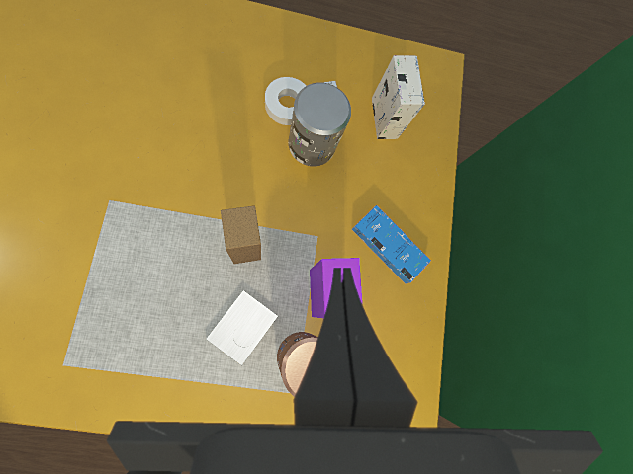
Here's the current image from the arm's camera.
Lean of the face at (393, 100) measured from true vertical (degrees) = 0°
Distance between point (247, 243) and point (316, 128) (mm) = 171 millimeters
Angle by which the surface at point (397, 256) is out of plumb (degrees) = 90°
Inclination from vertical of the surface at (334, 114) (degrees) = 90°
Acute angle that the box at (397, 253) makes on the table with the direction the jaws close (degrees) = 44°
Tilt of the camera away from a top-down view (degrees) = 14°
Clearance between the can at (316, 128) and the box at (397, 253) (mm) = 100 millimeters
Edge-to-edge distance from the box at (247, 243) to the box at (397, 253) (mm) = 140 millimeters
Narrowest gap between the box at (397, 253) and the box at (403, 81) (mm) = 117 millimeters
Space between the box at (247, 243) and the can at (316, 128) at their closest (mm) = 123 millimeters
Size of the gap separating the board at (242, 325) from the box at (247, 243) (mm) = 39 millimeters
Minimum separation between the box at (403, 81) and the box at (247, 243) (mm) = 242 millimeters
